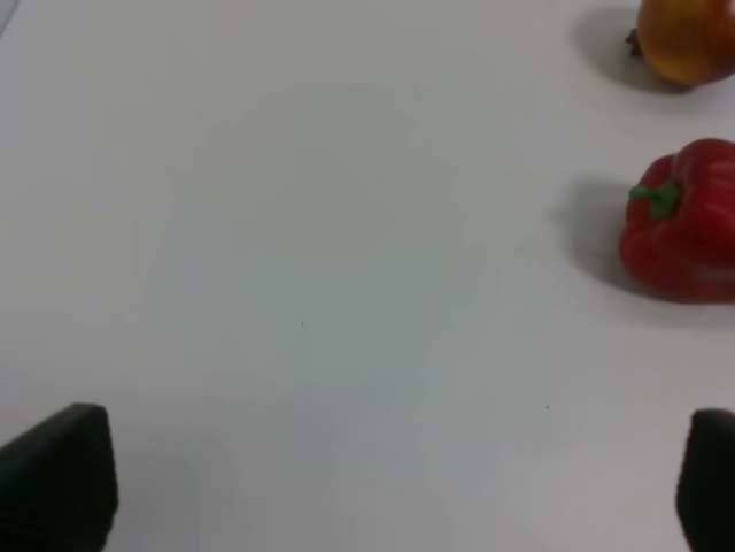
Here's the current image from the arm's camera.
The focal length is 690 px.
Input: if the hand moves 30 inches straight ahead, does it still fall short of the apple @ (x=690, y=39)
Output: No
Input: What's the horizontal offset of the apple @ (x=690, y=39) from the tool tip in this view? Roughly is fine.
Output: 16 centimeters right to line up with the apple @ (x=690, y=39).
